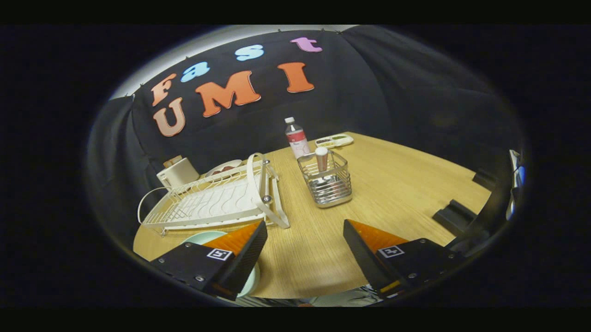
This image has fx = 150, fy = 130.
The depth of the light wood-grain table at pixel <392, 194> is 22 cm.
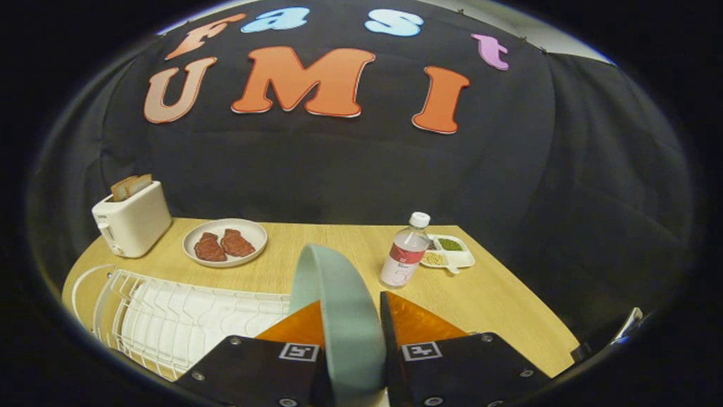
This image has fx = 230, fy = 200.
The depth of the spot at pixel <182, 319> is 22 cm.
